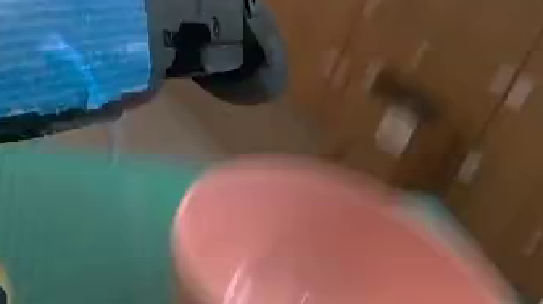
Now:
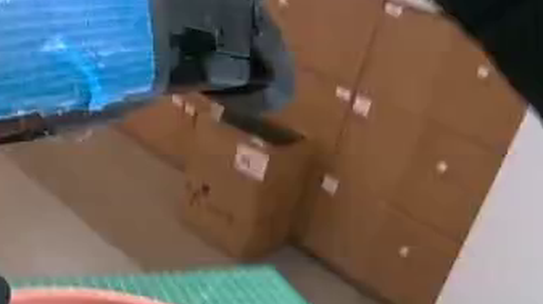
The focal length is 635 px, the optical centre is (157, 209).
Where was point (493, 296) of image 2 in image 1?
out of view
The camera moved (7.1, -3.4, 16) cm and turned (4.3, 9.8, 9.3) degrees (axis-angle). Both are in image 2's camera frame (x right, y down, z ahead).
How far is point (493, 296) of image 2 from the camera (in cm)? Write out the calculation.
Same point in image 1: out of view, so can't triangulate
Estimated depth ≈ 97.5 cm
